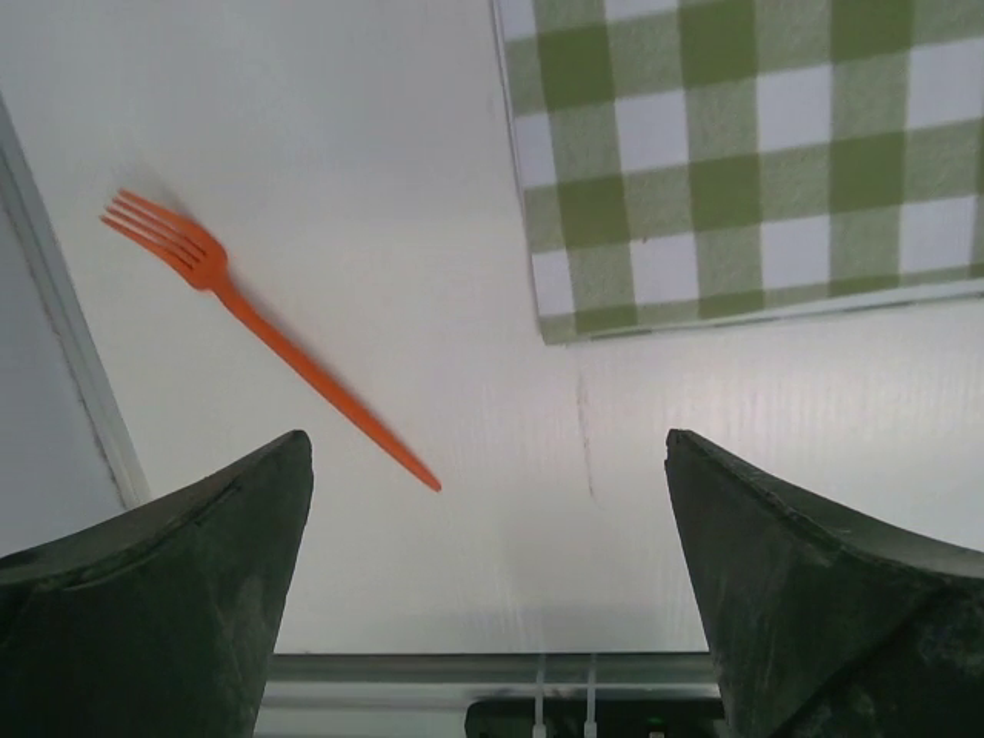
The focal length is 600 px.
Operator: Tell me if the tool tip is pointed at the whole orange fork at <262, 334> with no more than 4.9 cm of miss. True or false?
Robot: False.
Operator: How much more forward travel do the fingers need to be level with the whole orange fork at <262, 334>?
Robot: 9.4 cm.
